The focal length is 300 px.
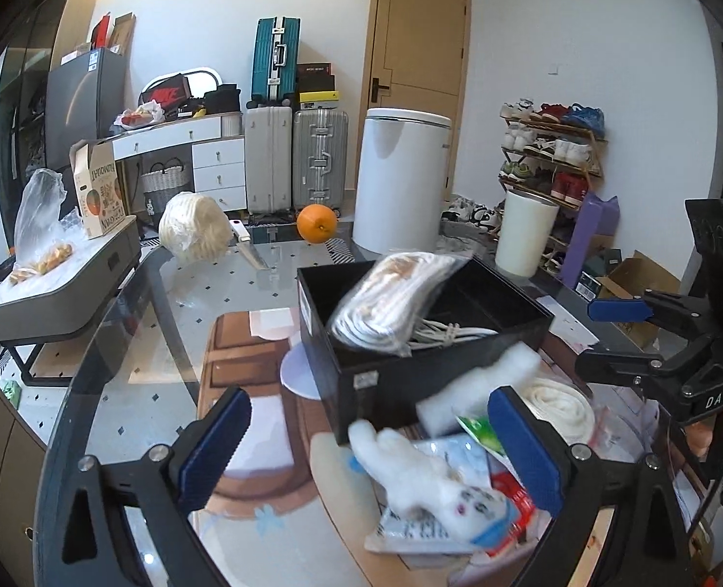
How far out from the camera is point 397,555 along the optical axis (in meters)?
0.117

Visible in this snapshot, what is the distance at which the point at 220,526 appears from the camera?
0.392 ft

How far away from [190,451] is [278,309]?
252mm

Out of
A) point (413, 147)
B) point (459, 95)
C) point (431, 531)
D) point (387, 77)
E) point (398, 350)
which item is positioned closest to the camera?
point (431, 531)

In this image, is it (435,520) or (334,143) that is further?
(334,143)

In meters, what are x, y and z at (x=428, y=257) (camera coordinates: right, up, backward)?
(0.050, 0.027, -0.219)

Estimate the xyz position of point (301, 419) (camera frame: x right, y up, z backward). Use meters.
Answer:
(-0.043, -0.090, -0.198)

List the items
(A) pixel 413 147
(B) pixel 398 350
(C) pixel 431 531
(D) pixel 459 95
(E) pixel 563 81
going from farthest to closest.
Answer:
(D) pixel 459 95
(E) pixel 563 81
(A) pixel 413 147
(B) pixel 398 350
(C) pixel 431 531

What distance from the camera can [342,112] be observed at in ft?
5.403

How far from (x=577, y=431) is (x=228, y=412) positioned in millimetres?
238

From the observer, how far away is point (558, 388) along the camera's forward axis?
0.662 feet

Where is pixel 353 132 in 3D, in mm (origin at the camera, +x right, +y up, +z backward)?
(-74, 1292, -2153)

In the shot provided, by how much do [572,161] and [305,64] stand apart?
1.721m

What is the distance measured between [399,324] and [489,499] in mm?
111

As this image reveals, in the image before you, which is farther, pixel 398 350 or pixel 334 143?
pixel 334 143

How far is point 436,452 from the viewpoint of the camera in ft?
0.528

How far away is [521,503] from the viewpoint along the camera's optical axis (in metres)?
0.121

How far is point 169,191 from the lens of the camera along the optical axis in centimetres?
159.9

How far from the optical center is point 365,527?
5.19 inches

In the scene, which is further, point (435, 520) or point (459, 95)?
point (459, 95)

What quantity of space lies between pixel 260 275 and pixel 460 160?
8.508 ft

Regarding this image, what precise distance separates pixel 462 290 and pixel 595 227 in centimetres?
133.5

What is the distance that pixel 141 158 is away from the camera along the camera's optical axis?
1632 millimetres
